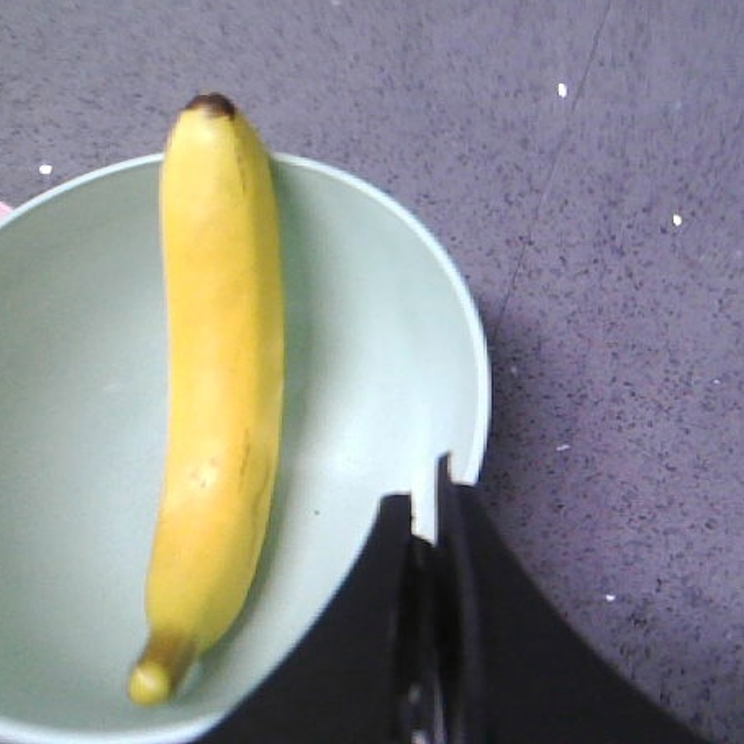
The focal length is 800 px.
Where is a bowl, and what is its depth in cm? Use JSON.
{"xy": [33, 349], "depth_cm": 30.3}
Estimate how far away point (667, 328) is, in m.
0.357
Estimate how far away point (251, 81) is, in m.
0.458
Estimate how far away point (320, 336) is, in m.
0.325
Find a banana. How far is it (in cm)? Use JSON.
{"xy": [218, 210], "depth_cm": 26.6}
